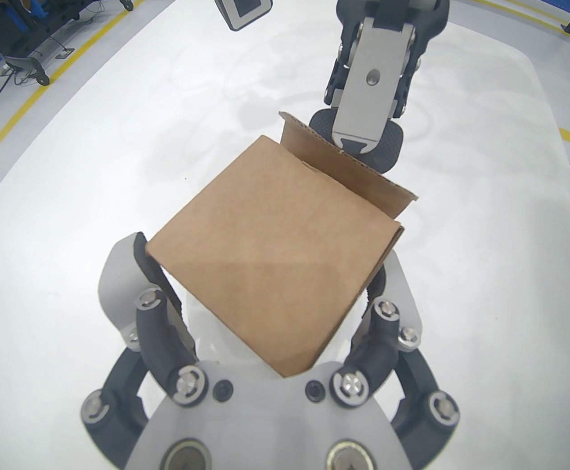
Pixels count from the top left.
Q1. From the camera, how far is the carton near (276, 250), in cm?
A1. 9.3 cm

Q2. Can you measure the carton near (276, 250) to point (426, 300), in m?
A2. 0.142 m

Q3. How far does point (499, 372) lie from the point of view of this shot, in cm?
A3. 15.0 cm

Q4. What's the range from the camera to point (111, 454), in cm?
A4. 4.8 cm

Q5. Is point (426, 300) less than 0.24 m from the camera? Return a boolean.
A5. True

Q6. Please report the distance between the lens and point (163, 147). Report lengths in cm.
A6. 20.6 cm

